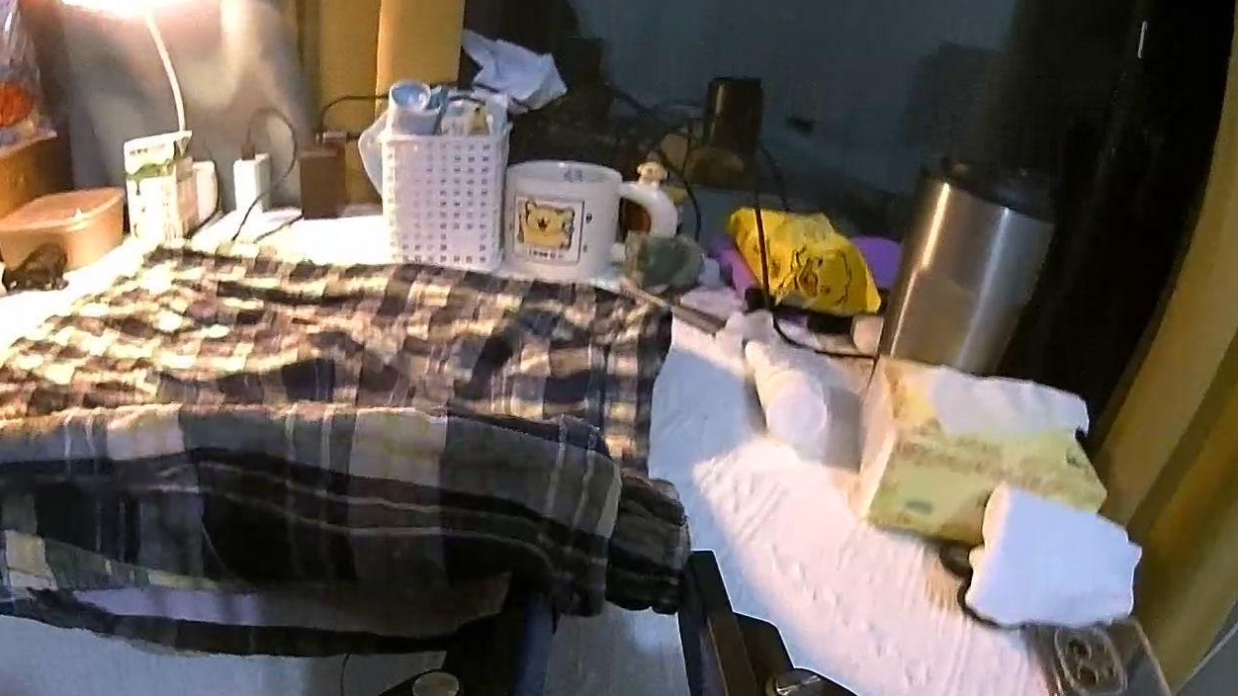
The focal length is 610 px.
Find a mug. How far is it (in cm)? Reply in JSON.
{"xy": [563, 211], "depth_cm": 46.1}
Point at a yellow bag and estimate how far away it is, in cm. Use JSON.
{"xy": [816, 268], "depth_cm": 42.5}
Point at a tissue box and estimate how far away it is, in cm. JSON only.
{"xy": [942, 433], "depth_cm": 24.4}
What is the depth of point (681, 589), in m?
0.109
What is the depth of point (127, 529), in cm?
9.1
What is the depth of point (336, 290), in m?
0.389
